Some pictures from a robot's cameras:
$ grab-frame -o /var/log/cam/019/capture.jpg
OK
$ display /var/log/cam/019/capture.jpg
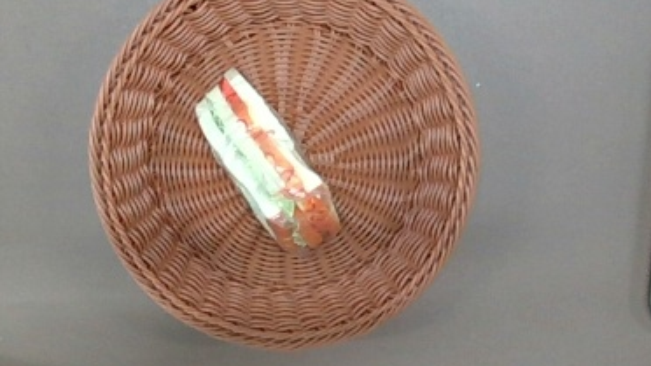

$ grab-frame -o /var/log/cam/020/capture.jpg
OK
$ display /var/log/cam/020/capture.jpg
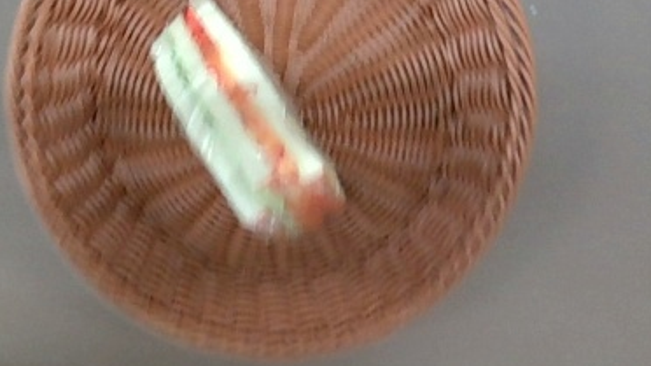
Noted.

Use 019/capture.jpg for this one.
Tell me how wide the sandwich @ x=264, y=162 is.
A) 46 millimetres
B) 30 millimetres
A
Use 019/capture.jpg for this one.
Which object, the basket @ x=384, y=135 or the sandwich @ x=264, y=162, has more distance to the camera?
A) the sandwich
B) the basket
B
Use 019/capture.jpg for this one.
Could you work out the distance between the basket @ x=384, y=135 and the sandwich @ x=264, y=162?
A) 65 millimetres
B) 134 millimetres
B
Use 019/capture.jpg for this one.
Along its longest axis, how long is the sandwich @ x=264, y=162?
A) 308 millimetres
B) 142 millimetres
B
